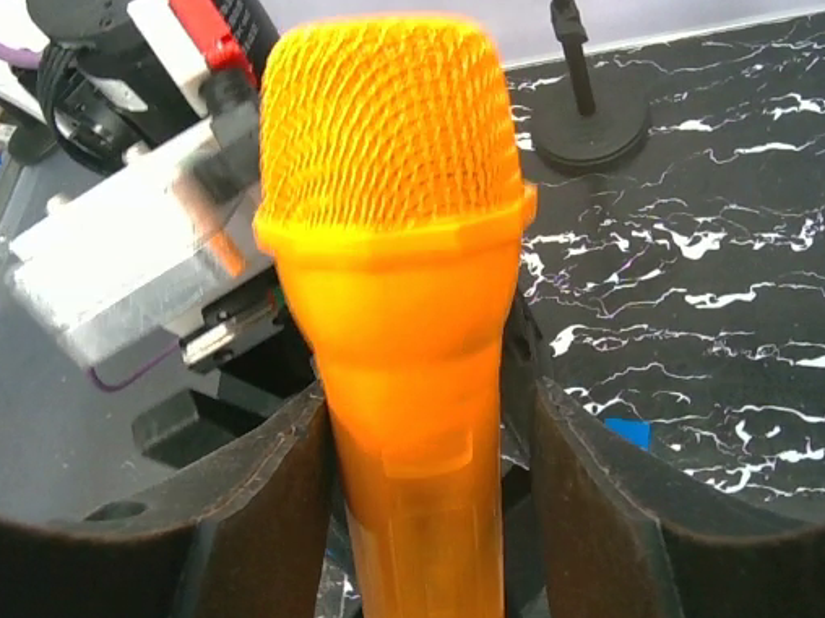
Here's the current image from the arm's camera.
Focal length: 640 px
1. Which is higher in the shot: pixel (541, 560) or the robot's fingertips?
the robot's fingertips
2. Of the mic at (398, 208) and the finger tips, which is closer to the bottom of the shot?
the finger tips
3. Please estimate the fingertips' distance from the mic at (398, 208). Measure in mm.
63mm
